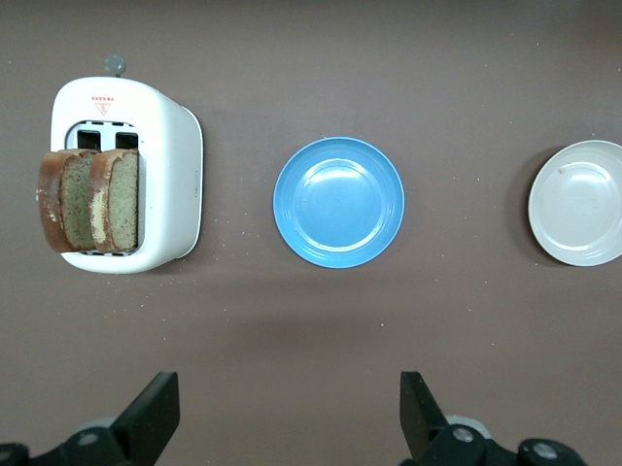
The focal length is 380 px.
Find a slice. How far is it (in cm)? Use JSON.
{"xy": [113, 194], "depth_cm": 36.2}
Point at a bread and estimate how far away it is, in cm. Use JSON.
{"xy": [65, 169], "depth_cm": 35.5}
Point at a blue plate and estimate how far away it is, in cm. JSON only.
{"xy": [337, 191], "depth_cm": 58.5}
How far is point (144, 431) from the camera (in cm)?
12.0
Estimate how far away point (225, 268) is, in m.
0.597
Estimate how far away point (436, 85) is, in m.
0.577
